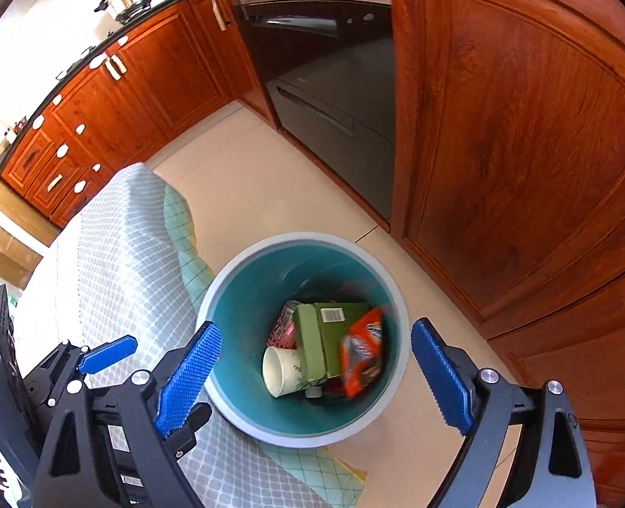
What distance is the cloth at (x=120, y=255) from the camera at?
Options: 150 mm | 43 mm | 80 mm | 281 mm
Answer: 281 mm
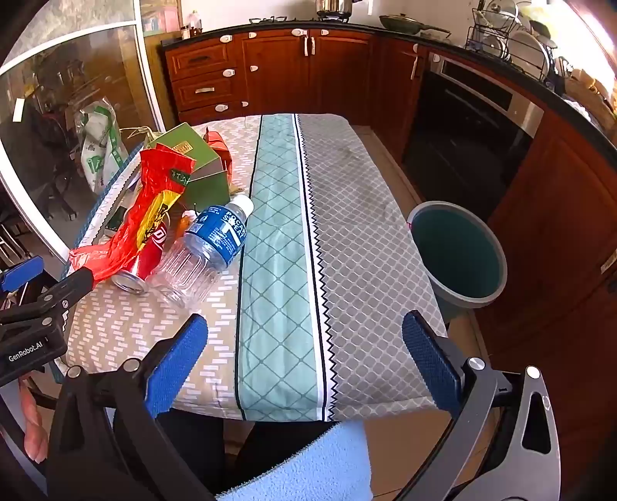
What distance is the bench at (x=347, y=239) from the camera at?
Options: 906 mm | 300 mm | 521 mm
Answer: 300 mm
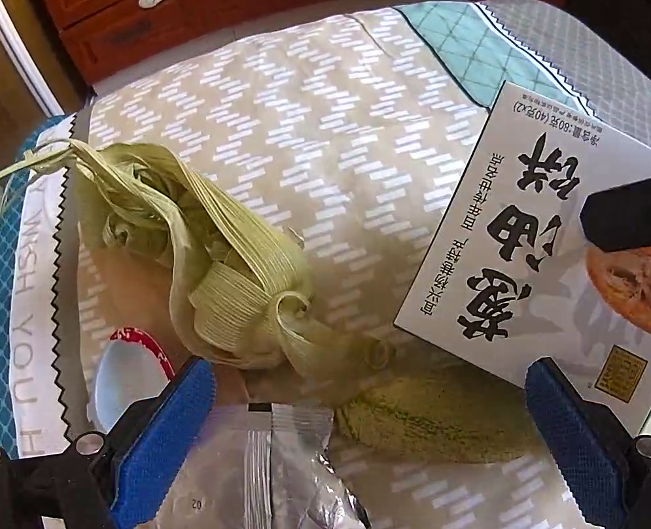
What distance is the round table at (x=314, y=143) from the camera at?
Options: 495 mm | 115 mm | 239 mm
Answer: 239 mm
